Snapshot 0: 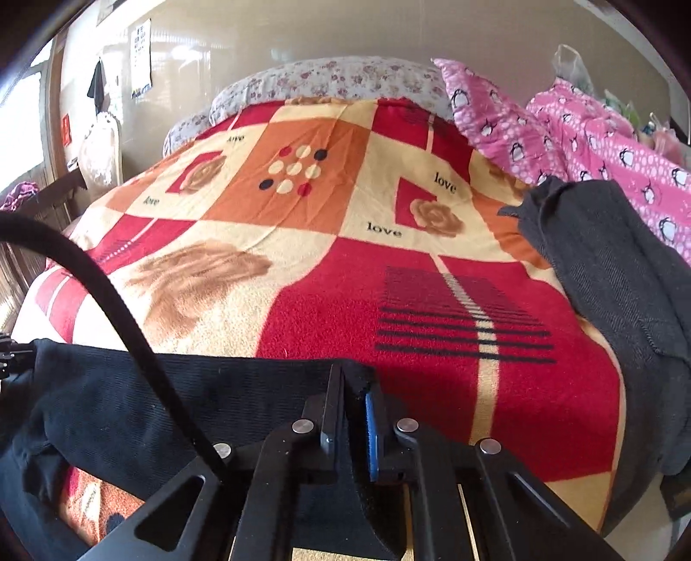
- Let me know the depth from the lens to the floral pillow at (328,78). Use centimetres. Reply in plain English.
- Its depth is about 54.0 centimeters.
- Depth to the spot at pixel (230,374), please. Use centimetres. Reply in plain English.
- Estimated at 13.4 centimeters.
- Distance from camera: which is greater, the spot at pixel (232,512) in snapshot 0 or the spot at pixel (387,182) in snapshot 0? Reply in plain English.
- Probably the spot at pixel (387,182) in snapshot 0.
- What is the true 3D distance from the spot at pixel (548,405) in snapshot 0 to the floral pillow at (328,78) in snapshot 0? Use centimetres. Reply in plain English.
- I get 83.5 centimeters.
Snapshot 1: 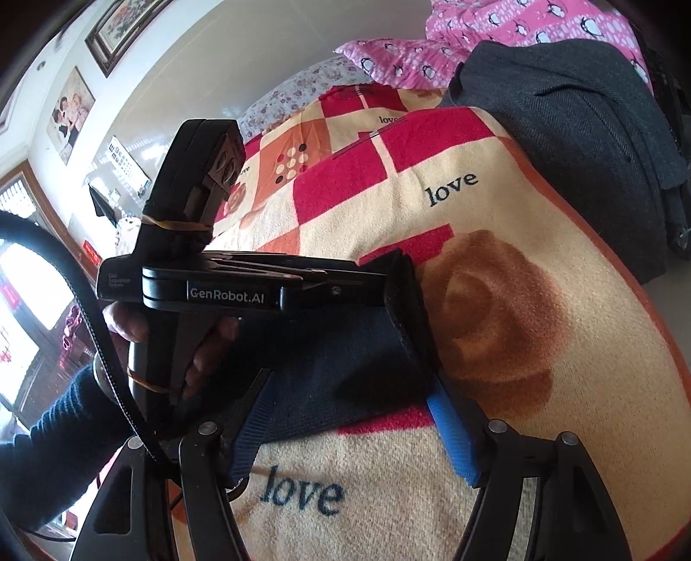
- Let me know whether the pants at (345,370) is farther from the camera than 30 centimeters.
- nope
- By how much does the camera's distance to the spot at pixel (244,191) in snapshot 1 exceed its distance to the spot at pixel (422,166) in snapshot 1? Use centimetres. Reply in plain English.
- Looks like 50.3 centimeters.
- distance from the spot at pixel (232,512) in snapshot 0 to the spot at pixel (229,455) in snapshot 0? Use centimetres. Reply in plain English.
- About 1.8 centimeters, straight-line.
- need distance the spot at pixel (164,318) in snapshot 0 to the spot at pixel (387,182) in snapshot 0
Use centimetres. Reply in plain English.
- It comes to 45.3 centimeters.
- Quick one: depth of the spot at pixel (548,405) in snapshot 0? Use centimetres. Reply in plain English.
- Looks like 11.5 centimeters.
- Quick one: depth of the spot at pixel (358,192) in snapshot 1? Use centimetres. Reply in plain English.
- I'd estimate 28.5 centimeters.
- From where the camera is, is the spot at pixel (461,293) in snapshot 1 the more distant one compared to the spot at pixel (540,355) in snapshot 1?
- yep
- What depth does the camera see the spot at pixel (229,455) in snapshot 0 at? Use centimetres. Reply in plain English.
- The depth is 6.2 centimeters.
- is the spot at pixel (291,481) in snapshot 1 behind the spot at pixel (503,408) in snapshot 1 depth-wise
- yep
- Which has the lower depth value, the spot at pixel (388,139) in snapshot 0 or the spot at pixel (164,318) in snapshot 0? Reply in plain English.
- The nearer one is the spot at pixel (164,318) in snapshot 0.
